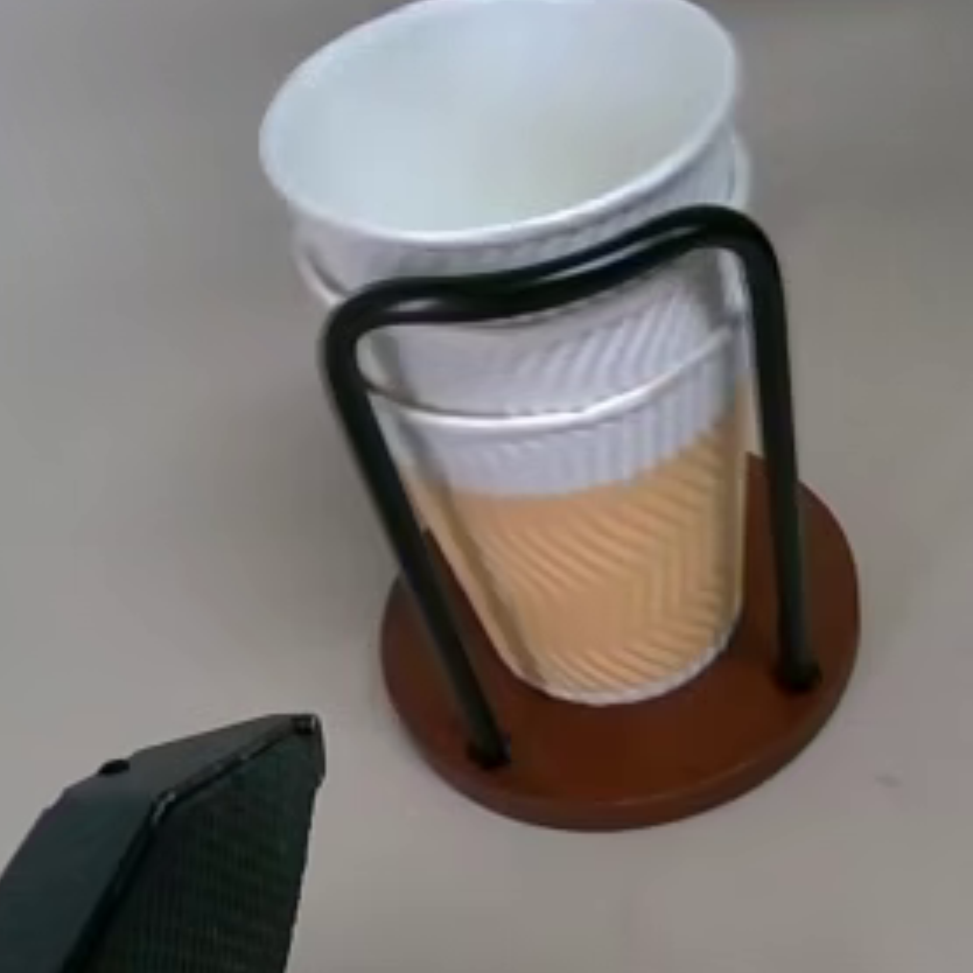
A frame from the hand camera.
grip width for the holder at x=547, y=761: 7 cm.
